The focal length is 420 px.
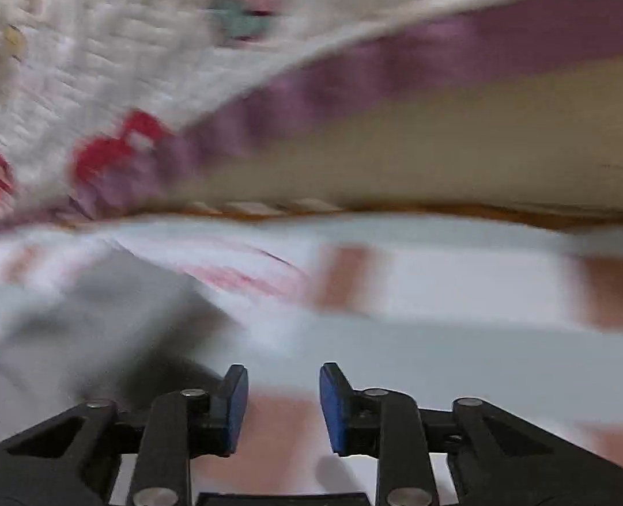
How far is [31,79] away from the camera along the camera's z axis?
1.208 ft

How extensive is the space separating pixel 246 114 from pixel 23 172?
1.213ft

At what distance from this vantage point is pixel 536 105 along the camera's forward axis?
239 mm

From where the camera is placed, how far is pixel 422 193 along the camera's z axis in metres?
0.33

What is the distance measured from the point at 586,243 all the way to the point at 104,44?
425mm

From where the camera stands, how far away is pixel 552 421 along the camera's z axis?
18.3 centimetres

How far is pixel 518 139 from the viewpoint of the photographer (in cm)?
26.4

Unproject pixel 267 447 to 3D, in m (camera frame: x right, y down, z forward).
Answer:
(-0.023, 0.105, 0.214)

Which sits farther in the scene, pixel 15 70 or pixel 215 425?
pixel 15 70

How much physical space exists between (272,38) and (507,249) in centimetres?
22.2

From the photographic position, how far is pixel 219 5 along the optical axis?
0.27 metres

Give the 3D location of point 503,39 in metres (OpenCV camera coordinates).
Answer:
(0.113, -0.125, 0.209)

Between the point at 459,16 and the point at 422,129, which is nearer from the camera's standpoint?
the point at 459,16

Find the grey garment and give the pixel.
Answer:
(104, 305)

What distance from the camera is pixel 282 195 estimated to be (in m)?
0.38

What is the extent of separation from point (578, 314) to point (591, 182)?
110mm

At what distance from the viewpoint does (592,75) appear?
0.682 ft

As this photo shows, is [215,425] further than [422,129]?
No
